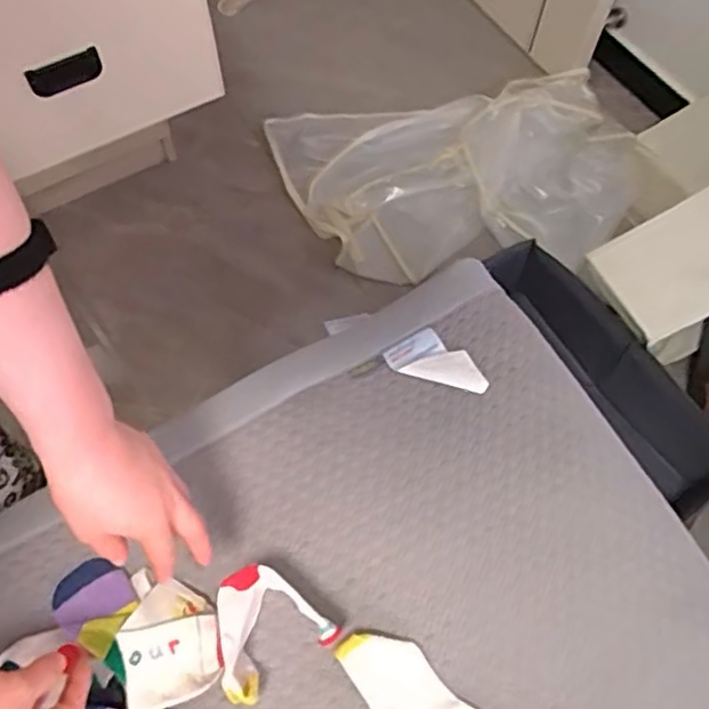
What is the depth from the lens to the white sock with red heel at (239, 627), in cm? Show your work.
Opposite edges: (228, 700), (333, 621)
Actual span across the line of sight ≈ 10.7 cm
Apparent span = √((333 − 228)² + (700 − 621)²) = 131 px
Focal length ≈ 700 px
Distance = focal length × actual span / apparent span = 700 × 10.7 / 131 = 57.2 cm
